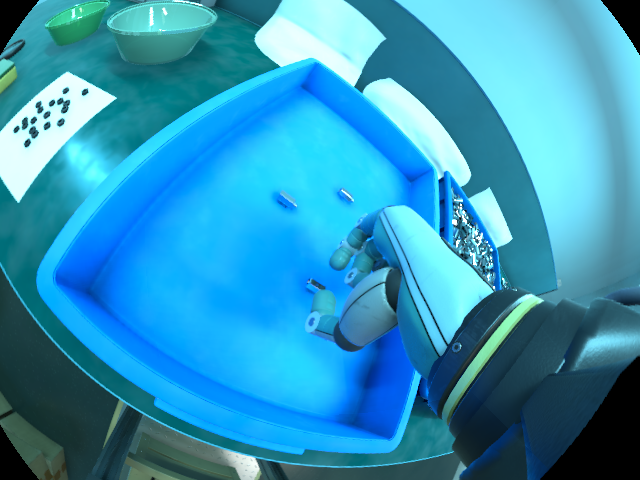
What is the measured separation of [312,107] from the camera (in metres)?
0.304

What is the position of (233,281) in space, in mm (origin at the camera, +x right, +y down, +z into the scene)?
(-69, 33, 167)

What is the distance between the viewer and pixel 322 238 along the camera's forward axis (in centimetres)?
22.9

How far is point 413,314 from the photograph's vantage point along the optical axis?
0.241 feet

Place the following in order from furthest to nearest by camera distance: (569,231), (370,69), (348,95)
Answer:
(569,231) > (370,69) > (348,95)

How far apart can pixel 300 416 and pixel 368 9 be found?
0.621 metres

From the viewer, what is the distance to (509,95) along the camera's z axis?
635mm

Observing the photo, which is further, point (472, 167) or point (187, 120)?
point (472, 167)

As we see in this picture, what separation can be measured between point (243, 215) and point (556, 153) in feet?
5.095

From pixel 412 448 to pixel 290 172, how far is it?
40.8 centimetres

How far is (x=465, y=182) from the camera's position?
0.489m

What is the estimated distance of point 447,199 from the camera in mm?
333

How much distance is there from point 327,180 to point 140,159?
20.3 centimetres

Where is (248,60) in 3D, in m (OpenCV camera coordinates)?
(-0.121, -0.303, 0.276)

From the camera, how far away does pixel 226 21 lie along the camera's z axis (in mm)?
294

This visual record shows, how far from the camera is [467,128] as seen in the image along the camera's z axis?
38.7 cm

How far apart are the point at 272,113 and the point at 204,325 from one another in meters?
0.255

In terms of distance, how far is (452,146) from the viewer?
16.63 inches

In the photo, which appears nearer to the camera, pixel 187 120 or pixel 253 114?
pixel 187 120

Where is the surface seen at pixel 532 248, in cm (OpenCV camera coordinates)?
(73.8, 3.0, 52.2)

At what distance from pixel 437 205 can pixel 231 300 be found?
29.1cm

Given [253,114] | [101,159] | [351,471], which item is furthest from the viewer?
[351,471]

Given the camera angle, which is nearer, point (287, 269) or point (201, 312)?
point (201, 312)
